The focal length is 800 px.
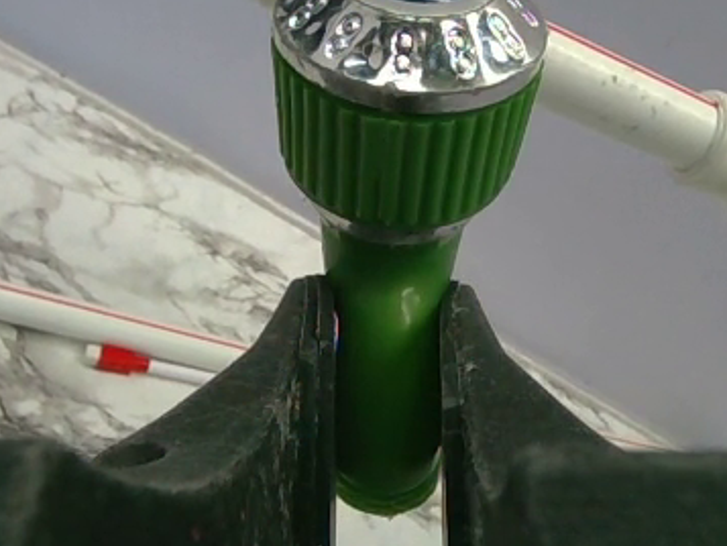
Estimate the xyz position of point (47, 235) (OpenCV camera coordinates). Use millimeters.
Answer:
(-237, -29, 618)

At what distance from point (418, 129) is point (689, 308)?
2.192ft

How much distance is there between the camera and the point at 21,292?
21.13 inches

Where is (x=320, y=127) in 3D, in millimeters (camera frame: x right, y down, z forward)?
(-6, -19, 105)

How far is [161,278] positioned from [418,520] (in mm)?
267

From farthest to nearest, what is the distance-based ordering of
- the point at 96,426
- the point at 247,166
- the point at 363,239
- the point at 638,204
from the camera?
the point at 247,166 > the point at 638,204 > the point at 96,426 > the point at 363,239

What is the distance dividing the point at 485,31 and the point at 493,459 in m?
0.057

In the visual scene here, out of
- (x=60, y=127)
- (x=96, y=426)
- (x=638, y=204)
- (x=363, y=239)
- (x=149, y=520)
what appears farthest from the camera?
(x=60, y=127)

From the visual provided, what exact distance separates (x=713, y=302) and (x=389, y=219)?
657 mm

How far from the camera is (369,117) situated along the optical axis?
100 mm

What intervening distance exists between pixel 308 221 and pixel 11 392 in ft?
1.076

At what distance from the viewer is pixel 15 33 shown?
2.512 feet

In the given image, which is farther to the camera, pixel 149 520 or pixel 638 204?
pixel 638 204

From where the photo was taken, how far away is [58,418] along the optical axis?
0.520 m

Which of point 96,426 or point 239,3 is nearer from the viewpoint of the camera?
point 96,426

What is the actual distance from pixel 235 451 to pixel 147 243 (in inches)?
23.87

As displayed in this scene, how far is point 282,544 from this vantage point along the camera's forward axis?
7.4 centimetres

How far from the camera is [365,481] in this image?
132 mm

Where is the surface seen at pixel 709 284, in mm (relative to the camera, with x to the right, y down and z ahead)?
(304, 10, 684)

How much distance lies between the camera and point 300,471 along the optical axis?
0.269ft

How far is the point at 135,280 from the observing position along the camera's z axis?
0.625 metres

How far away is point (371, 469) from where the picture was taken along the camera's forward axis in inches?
5.18
